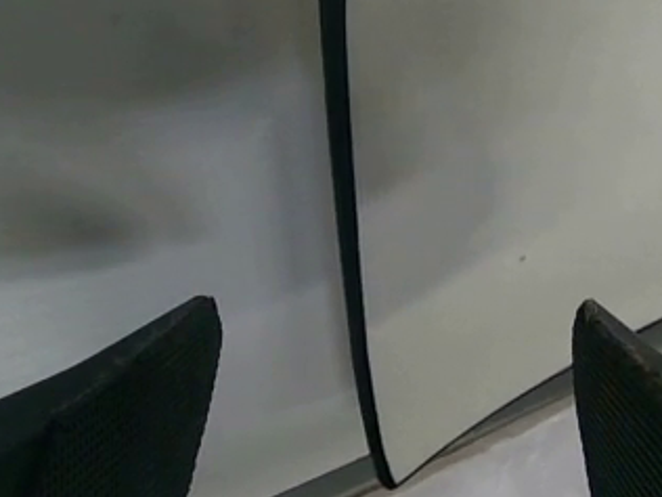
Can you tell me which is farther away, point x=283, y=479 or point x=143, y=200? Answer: point x=283, y=479
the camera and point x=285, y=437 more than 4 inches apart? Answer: yes
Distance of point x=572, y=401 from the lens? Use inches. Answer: approximately 11.1 inches
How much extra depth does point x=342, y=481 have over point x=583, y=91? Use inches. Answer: approximately 3.1 inches
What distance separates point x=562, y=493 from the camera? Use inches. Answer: approximately 13.7 inches
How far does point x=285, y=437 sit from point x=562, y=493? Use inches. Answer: approximately 6.8 inches
